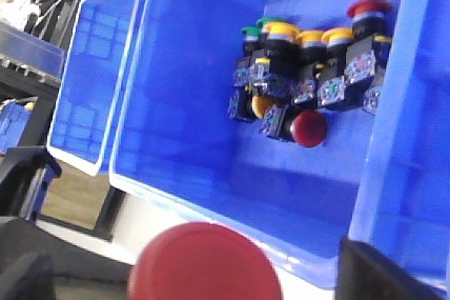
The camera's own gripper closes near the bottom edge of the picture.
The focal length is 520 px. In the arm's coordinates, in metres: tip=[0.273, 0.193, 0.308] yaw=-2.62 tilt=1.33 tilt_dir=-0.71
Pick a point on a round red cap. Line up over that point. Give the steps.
Round red cap: at (207, 299)
Where the gripper would land: (223, 296)
Gap right in the picture: about -0.003 m
Gap up in the picture: about 0.001 m
Picture right, in the arm's axes = (cos(yaw), sin(yaw)) = (cos(-2.62), sin(-2.62)) = (-0.867, -0.498)
Picture up, in the arm's axes = (-sin(yaw), cos(yaw)) = (0.498, -0.867)
Move = gap right * picture right + gap up * picture up = -0.003 * (-0.867, -0.498) + 0.001 * (0.498, -0.867) = (0.003, 0.001) m
Target = tip + move = (0.273, 0.193) + (0.003, 0.001) = (0.276, 0.194) m
Length of the move = sqrt(0.003^2 + 0.001^2) = 0.003 m
Lined up to begin with (within 0.02 m)? 0.003 < 0.02, so yes
